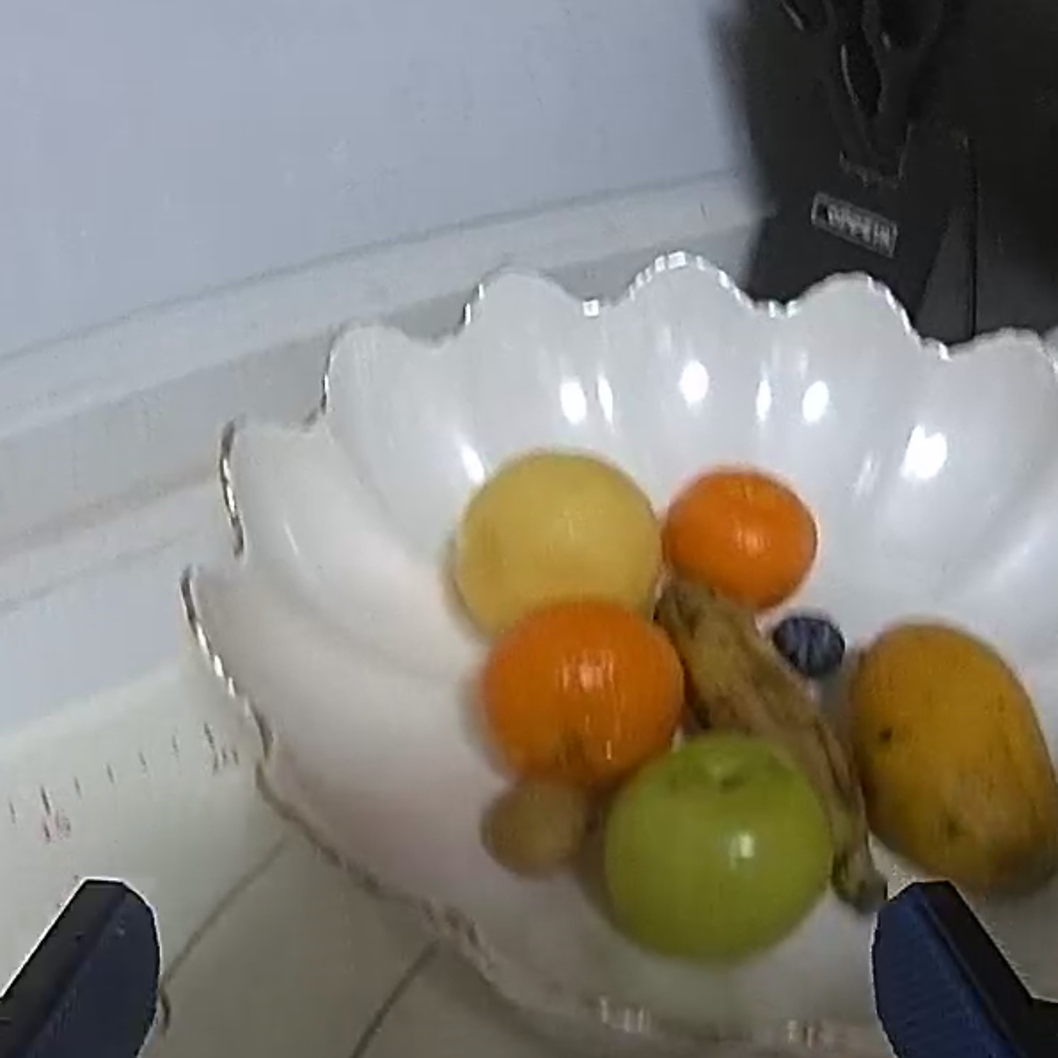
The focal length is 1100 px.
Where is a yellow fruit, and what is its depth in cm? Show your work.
Pixel: (556, 535)
Opposite edges: (450, 555), (661, 525)
Size in pixels = sqrt((661 - 450)**2 + (555 - 525)**2) = 213 px
Physical size ~ 5.5 cm
Distance = focal length * physical size / size in pixels = 1100 * 5.5 / 213 = 28.4 cm
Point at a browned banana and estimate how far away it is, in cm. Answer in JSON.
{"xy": [751, 686], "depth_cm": 26.0}
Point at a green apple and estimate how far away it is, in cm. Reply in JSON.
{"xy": [716, 845], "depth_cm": 20.8}
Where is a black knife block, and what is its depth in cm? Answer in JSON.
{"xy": [938, 91], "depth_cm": 35.7}
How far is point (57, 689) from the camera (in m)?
0.304
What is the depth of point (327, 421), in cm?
30.5
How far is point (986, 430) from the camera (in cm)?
33.6
